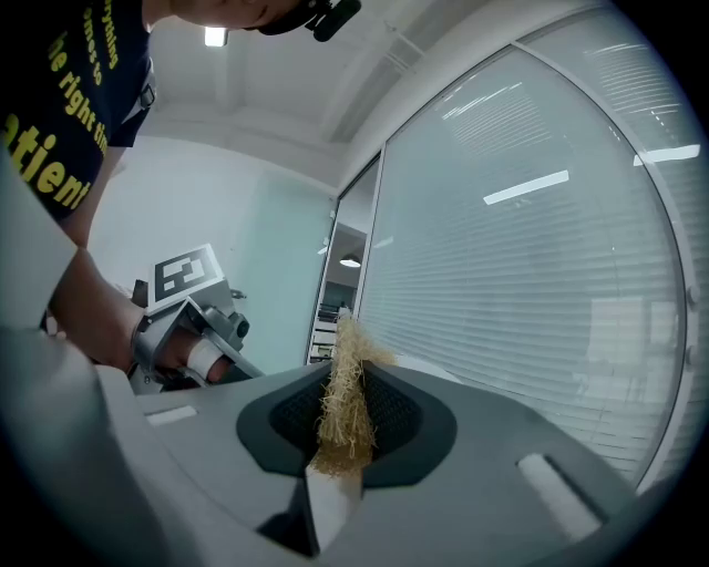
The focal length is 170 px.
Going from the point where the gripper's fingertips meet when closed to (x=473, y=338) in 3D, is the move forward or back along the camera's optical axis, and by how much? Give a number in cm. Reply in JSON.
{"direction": "forward", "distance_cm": 25.8}

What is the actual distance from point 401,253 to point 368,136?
62.92 inches

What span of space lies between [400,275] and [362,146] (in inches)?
65.01

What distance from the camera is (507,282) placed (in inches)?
12.48

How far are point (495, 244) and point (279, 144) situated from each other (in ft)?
8.16

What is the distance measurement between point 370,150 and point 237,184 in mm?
1333

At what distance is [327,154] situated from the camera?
1.97 m

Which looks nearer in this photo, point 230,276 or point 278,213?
point 230,276

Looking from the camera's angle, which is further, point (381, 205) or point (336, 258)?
point (336, 258)

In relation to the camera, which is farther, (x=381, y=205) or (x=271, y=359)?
(x=271, y=359)

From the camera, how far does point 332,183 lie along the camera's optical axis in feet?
6.39

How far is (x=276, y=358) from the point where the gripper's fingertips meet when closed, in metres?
1.73

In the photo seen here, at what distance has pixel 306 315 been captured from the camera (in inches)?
64.85

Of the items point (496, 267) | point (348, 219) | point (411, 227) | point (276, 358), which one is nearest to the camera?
point (496, 267)

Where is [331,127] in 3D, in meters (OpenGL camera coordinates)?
(-0.299, 2.055, -1.785)

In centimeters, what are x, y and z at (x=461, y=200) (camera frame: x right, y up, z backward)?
(35.8, 26.4, -47.1)

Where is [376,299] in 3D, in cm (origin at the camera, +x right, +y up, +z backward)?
(10.4, -9.2, -77.4)

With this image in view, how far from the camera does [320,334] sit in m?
1.99

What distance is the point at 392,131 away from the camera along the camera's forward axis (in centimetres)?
98.5

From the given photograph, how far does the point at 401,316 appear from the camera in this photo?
611 mm

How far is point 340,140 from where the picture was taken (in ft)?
6.74

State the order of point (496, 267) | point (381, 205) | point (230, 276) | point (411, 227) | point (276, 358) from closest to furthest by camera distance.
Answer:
1. point (496, 267)
2. point (411, 227)
3. point (381, 205)
4. point (230, 276)
5. point (276, 358)

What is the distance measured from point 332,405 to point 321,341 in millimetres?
2073

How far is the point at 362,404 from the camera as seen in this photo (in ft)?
0.30

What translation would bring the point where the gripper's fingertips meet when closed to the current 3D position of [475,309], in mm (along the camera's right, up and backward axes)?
(326, -25, -272)

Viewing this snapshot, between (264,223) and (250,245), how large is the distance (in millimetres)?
254

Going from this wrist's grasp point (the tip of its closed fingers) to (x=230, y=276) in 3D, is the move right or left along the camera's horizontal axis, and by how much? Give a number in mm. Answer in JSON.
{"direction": "left", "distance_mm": 1113}
